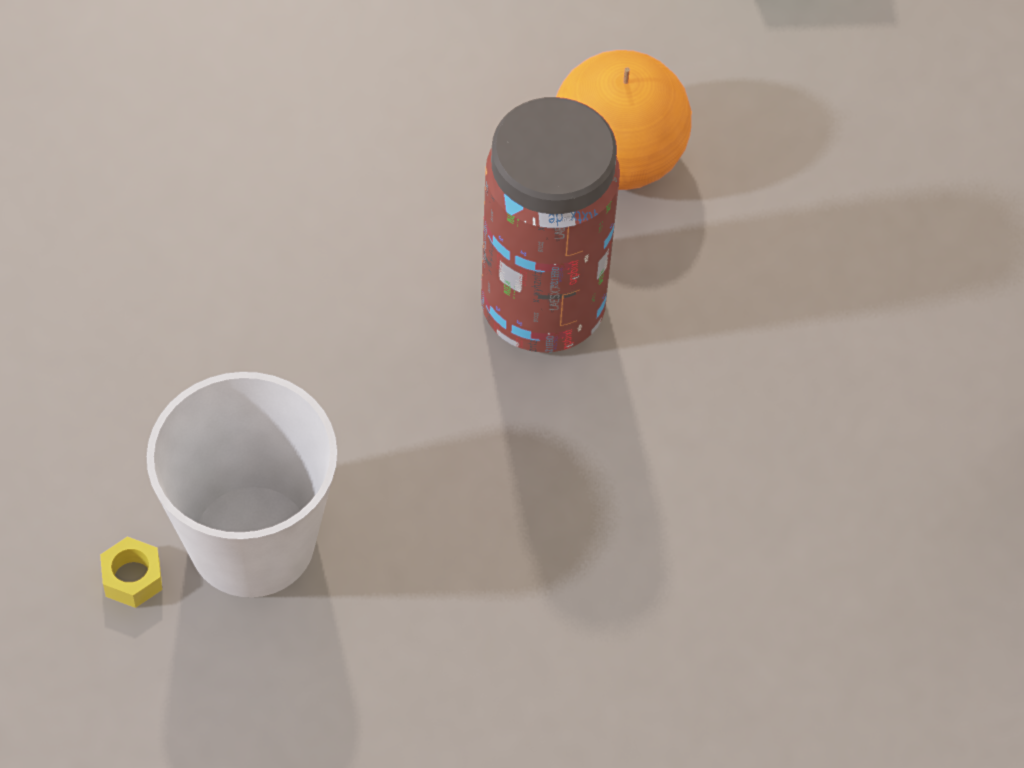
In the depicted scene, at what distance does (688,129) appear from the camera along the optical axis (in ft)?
4.424

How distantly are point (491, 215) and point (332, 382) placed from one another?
126mm

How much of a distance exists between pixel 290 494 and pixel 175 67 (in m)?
0.255

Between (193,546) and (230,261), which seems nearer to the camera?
(193,546)

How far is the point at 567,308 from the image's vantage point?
1.289 m

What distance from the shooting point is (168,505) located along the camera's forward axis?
1.189 m

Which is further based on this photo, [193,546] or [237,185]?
[237,185]

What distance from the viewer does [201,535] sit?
1.188 m

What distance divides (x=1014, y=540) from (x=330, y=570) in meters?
0.315

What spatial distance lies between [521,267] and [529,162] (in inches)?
2.39

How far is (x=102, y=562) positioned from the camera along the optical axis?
1.252 m

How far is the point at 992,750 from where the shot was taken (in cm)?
123.3

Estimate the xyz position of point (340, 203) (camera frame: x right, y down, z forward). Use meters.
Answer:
(-0.084, -0.088, 1.367)

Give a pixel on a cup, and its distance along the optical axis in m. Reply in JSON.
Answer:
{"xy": [244, 478], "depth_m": 1.278}

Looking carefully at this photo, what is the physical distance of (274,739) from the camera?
122.6 centimetres

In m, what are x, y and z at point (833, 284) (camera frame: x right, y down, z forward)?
(0.156, -0.048, 1.352)

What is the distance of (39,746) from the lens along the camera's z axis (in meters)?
1.221
